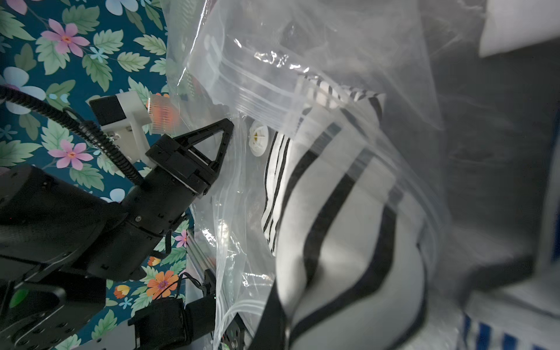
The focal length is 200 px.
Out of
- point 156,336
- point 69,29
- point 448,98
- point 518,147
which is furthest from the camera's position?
point 69,29

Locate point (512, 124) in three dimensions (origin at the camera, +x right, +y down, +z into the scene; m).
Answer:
(0.122, -0.024, 0.106)

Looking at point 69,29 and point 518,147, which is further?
point 69,29

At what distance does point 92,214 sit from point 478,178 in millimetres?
287

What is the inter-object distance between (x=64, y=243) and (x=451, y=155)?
0.931 ft

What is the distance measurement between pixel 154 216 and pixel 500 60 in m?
0.29

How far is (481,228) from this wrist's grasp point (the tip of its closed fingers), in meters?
0.12

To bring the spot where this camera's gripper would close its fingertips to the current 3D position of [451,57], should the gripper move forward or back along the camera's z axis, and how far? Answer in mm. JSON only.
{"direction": "forward", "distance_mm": 29}

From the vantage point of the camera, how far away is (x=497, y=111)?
11.0 centimetres

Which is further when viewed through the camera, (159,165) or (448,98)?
(159,165)

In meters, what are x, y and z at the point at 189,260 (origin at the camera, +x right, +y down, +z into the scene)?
(-0.313, 0.268, 0.633)

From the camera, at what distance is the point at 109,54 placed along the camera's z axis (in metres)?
0.50

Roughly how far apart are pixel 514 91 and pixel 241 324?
432 millimetres

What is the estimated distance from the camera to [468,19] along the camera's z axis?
0.384ft

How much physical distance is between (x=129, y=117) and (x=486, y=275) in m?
0.33

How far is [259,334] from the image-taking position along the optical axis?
0.208 ft

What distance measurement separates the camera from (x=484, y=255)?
11.5cm

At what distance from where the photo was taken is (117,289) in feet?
1.89

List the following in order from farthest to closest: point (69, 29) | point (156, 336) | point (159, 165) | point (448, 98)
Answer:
point (69, 29) > point (156, 336) > point (159, 165) > point (448, 98)

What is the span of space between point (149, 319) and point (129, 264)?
0.779ft

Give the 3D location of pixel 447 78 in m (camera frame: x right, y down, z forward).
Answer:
(0.103, -0.056, 0.126)

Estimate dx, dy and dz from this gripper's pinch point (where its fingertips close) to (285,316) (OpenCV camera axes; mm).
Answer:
(-1, -4, -27)

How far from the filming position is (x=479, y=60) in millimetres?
114

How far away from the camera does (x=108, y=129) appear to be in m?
0.21

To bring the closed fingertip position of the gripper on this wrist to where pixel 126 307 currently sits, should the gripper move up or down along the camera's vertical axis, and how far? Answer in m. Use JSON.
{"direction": "down", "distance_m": 0.336}

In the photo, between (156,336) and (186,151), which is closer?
(186,151)

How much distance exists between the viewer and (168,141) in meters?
0.21
